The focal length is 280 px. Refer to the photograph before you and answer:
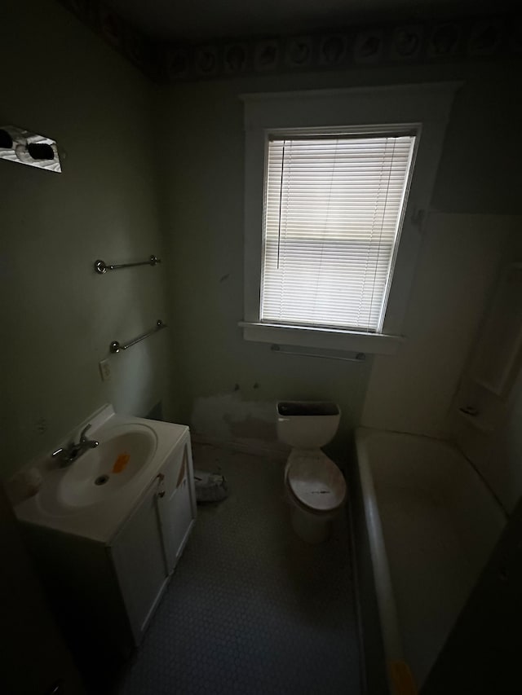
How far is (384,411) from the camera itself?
1.90 metres

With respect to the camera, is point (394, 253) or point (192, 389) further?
point (192, 389)

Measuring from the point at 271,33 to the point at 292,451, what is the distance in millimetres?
2251

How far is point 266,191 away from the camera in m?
1.58

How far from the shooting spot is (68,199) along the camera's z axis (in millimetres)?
1128

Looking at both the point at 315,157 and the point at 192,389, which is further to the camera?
the point at 192,389

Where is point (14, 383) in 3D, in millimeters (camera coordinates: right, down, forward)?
(-886, 129, 1003)

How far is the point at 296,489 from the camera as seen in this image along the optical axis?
1.56 metres

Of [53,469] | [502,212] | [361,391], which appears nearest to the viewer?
[53,469]

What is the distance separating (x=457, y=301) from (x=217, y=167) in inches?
61.5

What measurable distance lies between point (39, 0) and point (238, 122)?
0.84 metres

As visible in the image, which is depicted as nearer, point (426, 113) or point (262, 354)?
point (426, 113)

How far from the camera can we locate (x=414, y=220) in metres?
1.46

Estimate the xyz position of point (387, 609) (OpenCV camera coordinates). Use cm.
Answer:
(45, 94, 100)

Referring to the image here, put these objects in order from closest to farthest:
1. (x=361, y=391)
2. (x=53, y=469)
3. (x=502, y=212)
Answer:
(x=53, y=469)
(x=502, y=212)
(x=361, y=391)

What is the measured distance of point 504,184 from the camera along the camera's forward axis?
1.35 meters

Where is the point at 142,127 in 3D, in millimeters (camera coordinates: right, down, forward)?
(-634, -1177, 1492)

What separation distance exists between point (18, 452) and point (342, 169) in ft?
6.37

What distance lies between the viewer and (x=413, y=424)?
1.88 m

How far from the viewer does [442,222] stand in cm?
146

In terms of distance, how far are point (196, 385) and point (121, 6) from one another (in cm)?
201

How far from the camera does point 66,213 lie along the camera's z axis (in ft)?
3.70

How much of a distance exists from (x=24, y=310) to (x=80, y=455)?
66 cm
